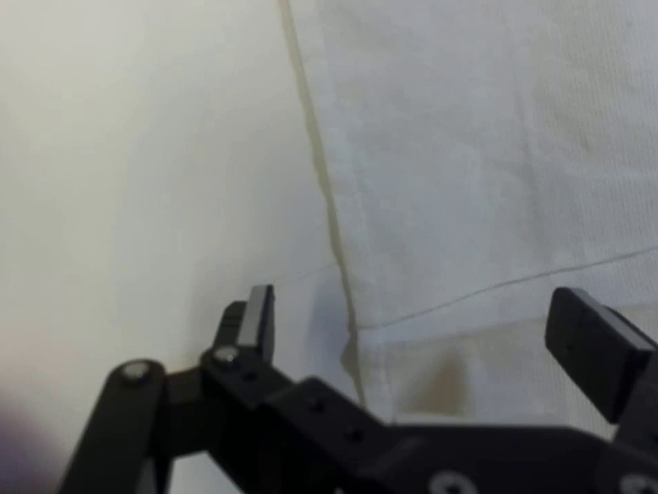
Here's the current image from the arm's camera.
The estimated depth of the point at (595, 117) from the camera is 0.180 meters.
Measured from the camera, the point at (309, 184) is 0.184 meters away.
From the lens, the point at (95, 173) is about 0.184 meters away.
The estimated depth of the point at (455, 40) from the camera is 0.177 meters.
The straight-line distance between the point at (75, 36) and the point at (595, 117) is 0.186 meters.
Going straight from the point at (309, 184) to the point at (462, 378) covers 0.093 meters.
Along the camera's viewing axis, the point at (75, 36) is 0.177 meters out.
